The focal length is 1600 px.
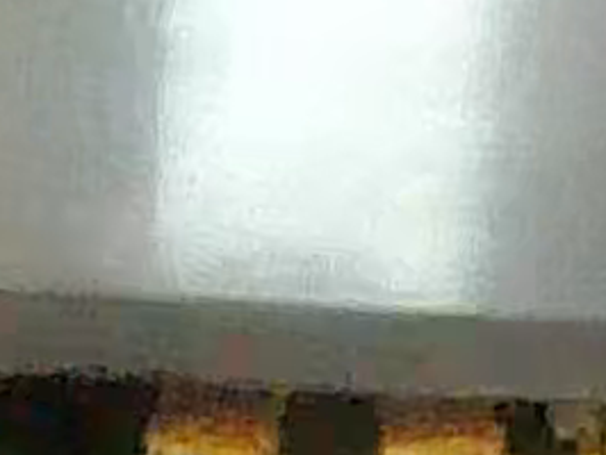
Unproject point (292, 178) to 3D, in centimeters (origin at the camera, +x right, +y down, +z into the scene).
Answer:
(-0.5, -2.5, 83.0)

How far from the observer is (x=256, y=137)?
2.701ft

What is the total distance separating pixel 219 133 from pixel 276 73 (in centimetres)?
4.2

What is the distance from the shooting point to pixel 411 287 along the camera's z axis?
840 mm

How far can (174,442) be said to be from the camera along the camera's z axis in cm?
76.2

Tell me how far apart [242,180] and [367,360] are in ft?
0.377

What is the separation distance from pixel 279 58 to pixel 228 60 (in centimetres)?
2.5

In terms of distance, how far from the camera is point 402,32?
32.47 inches

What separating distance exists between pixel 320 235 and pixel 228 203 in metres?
0.051

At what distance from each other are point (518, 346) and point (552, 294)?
0.108 feet

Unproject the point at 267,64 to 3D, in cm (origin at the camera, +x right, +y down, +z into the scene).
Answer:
(-1.8, -8.3, 82.2)

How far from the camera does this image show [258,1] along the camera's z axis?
2.647 feet

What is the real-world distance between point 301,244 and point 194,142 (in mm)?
78

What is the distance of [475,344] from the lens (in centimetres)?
84.1

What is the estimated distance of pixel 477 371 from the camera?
33.09 inches

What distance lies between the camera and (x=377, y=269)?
0.840 metres

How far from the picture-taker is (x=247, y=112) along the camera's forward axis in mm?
822

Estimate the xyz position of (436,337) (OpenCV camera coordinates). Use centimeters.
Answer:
(7.0, 5.8, 84.2)
